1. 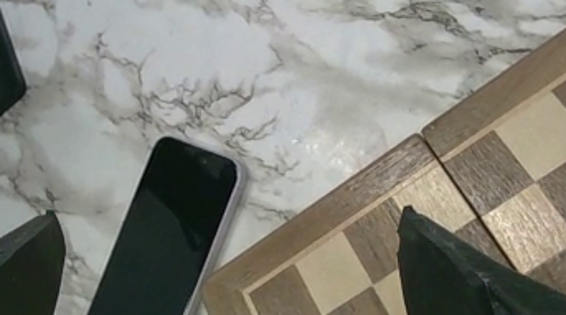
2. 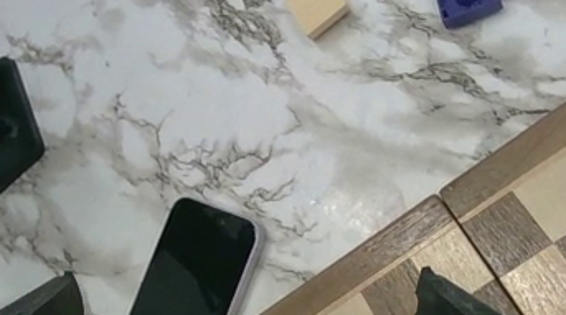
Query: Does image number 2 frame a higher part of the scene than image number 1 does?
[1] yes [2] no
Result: 1
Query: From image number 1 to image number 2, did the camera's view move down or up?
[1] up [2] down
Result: 1
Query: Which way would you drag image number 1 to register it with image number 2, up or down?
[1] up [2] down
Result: 2
